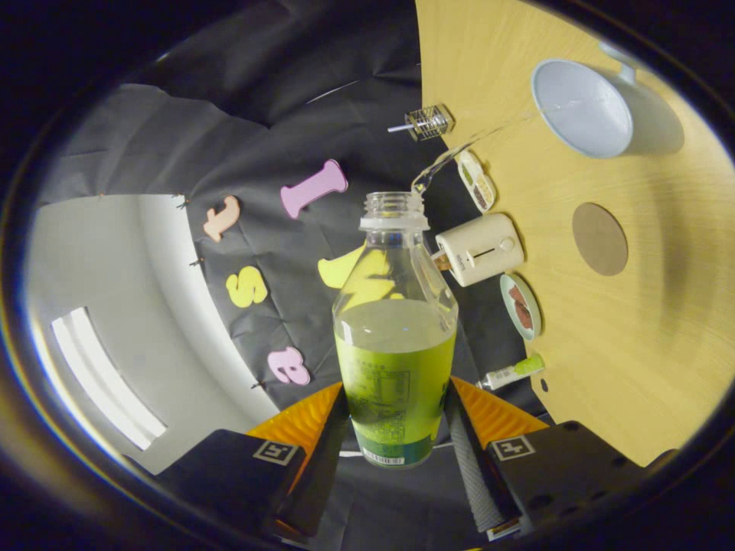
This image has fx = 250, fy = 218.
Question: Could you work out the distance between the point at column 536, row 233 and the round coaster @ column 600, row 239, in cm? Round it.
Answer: Estimated: 25 cm.

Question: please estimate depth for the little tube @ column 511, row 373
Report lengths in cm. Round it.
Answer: 58 cm.

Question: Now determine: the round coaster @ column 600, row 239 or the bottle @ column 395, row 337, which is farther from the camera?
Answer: The round coaster is the more distant one.

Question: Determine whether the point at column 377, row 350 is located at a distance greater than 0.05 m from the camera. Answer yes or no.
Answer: yes

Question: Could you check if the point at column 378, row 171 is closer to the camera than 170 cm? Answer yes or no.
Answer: yes

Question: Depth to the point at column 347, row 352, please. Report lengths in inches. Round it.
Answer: It's 4 in away.

